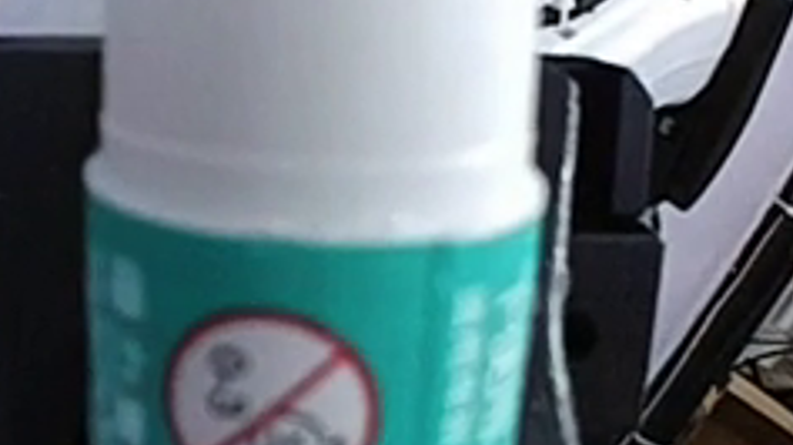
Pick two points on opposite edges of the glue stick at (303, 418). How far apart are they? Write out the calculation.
True size: about 2.2 cm
Opposite edges: (92, 418), (516, 418)
Size in pixels = 516 - 92 = 424 px
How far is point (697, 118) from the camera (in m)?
0.436
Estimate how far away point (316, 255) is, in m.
0.049
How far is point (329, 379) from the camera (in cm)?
5.0
